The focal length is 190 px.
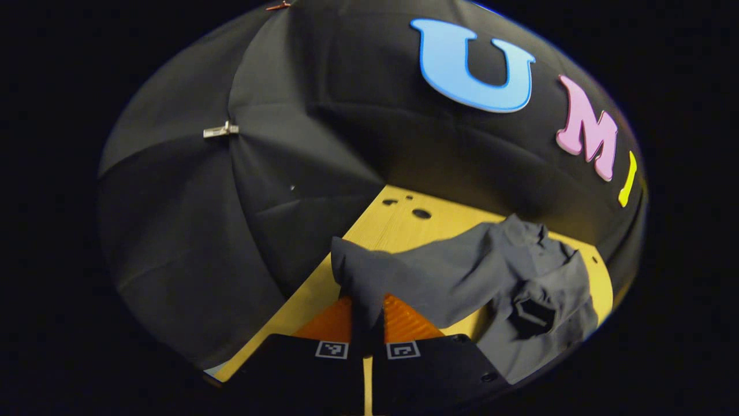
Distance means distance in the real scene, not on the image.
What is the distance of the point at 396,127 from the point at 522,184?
0.419m

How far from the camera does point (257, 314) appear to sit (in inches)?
19.03

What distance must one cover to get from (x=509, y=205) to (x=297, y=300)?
2.104 ft

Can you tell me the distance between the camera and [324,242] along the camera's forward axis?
26.39 inches

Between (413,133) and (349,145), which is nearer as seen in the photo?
(413,133)

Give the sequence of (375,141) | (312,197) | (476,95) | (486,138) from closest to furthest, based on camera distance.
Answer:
(476,95), (486,138), (375,141), (312,197)

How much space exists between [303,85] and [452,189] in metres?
0.583

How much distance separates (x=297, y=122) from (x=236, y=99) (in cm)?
21.6

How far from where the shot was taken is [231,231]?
1.426 ft

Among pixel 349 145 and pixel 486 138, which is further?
pixel 349 145

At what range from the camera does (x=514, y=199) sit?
0.452 meters

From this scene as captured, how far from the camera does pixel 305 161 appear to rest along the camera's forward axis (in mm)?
516

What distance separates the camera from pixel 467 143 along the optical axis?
403mm

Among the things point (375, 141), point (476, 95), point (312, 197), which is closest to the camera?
point (476, 95)

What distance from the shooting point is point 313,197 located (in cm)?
59.0

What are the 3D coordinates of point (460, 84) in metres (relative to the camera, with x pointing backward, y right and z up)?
(-0.289, 0.212, 0.337)

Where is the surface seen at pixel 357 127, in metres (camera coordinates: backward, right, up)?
(-0.474, -0.034, 0.270)

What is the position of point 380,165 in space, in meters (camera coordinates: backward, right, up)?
(-0.569, 0.037, 0.167)

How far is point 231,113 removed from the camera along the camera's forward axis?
33.3 centimetres

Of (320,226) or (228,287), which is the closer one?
(228,287)

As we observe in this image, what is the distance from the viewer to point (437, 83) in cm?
30.8

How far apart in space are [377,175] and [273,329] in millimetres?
557

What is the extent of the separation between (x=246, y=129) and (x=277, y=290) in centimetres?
65.7
